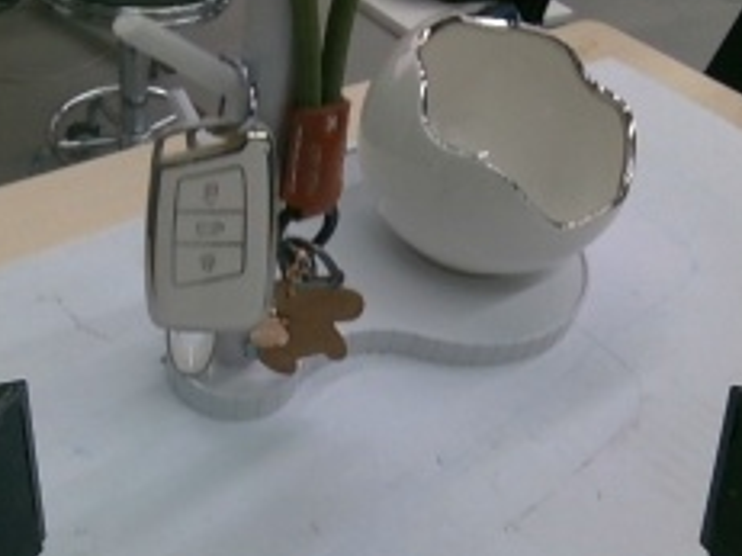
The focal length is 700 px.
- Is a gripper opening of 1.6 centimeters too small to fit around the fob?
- Yep.
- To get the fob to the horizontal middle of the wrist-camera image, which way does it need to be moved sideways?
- Right.
